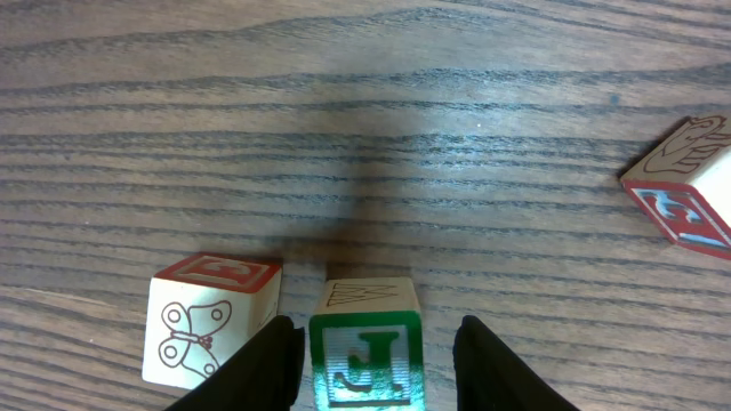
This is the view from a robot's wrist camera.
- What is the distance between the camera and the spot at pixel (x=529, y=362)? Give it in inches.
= 5.0
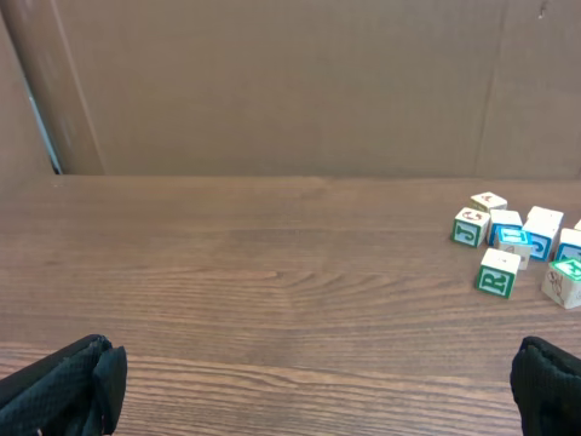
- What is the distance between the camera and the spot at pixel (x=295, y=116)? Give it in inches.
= 23.2
